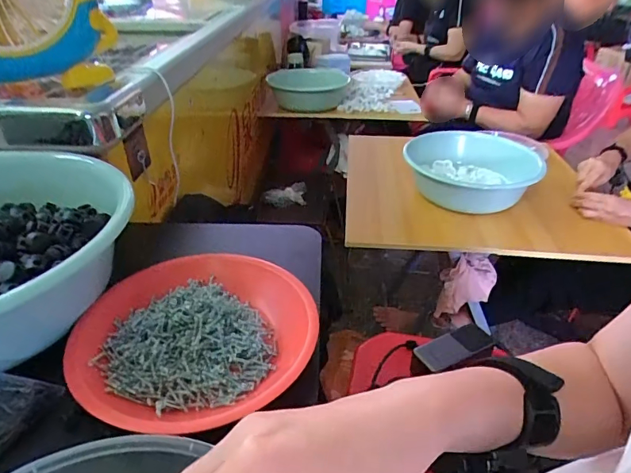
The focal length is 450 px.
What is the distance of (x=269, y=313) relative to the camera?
1.348ft

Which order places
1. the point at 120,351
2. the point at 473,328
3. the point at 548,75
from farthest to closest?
1. the point at 548,75
2. the point at 473,328
3. the point at 120,351

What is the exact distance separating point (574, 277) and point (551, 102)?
2.450ft

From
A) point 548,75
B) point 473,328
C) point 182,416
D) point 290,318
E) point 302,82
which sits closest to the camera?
point 182,416

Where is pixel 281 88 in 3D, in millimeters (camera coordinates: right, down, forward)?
(-135, -583, 1758)

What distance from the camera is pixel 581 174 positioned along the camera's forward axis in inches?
44.26

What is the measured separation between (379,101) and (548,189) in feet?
2.642

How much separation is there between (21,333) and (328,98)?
5.270 feet

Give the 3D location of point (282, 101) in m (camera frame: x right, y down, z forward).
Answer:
(-0.126, -0.521, 1.727)

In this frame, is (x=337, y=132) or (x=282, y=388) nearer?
(x=282, y=388)

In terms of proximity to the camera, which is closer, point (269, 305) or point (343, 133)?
point (269, 305)

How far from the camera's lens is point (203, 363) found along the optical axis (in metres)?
0.348

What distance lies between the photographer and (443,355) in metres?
0.698

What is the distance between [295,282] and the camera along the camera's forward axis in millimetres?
417

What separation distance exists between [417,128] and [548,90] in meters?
0.584

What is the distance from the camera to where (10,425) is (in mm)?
305

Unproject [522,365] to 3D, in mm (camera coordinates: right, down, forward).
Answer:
(134, 83, 289)

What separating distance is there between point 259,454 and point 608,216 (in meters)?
1.077

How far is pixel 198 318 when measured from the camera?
36.9cm

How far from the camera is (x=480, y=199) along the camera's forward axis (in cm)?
101.4

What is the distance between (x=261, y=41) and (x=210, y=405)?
77.50 inches

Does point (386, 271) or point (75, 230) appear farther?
point (386, 271)

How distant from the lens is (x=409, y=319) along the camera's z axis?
140.6cm
